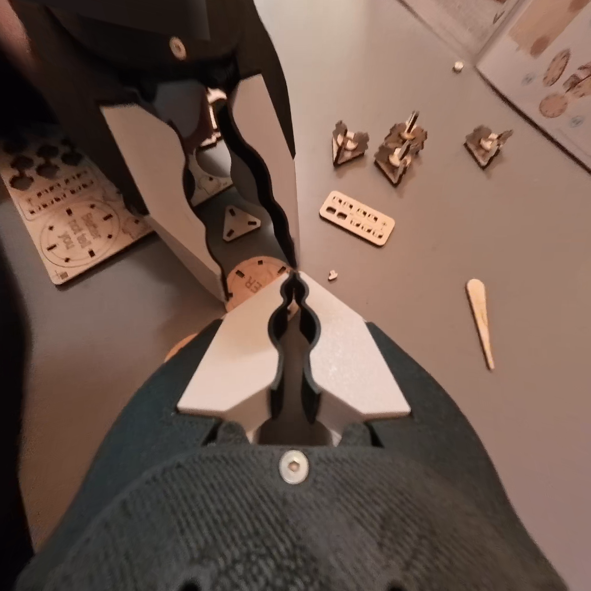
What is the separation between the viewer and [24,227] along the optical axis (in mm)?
178

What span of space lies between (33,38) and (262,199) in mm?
98

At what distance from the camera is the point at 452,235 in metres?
0.187

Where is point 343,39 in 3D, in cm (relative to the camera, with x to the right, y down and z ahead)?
(4.7, -25.4, 24.6)

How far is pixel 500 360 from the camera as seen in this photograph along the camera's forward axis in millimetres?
161

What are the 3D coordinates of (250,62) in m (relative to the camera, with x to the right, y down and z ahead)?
(-0.021, -0.111, 0.117)

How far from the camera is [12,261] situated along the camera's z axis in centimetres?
17.0

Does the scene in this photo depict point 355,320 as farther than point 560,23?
No

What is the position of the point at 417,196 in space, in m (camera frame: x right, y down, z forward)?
(0.096, -0.078, 0.196)

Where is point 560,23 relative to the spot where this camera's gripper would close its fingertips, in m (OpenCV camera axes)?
(0.202, -0.193, 0.036)

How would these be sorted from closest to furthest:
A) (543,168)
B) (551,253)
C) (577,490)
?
(577,490)
(551,253)
(543,168)

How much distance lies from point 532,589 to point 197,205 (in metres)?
0.213

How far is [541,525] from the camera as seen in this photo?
135mm

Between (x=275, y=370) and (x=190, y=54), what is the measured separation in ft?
0.427

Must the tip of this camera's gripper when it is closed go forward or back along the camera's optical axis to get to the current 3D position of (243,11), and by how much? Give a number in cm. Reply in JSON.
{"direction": "back", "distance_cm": 4.4}

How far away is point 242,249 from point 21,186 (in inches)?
6.77

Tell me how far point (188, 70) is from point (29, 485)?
0.225 metres

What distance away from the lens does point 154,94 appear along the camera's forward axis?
0.104m

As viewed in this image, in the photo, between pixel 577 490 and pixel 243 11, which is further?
pixel 577 490

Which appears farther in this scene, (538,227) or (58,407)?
(538,227)

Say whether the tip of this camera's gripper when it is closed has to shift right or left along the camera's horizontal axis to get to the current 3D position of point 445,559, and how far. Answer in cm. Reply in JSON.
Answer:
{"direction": "right", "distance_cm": 2.4}

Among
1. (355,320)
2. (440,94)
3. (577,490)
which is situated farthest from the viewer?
(440,94)

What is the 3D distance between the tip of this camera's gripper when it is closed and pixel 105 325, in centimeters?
12.7

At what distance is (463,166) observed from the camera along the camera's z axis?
206 mm

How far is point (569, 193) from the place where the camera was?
0.200m

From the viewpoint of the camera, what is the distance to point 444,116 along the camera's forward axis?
0.221m

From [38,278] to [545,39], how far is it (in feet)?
1.379
